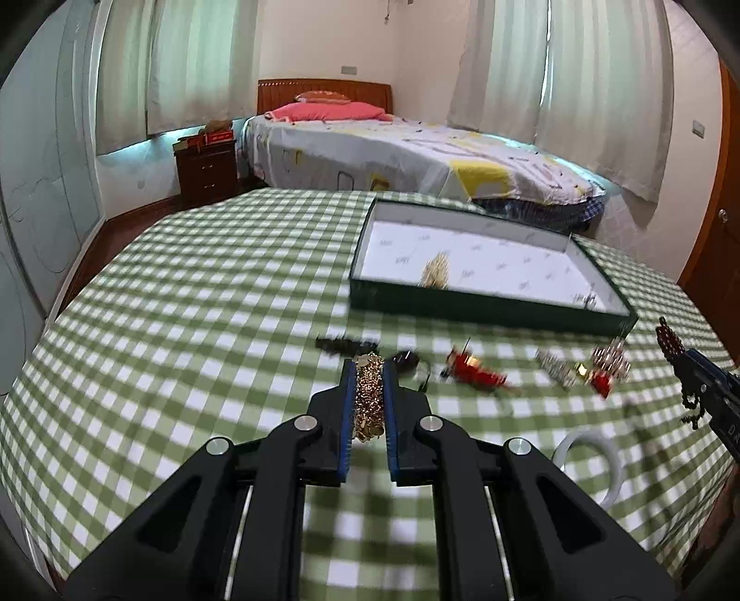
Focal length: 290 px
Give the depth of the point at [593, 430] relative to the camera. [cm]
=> 15.0cm
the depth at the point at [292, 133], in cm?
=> 113.2cm
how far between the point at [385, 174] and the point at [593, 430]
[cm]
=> 69.7cm
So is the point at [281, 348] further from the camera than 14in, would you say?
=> no
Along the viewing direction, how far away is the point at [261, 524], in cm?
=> 4.2cm
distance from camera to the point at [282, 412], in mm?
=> 165mm
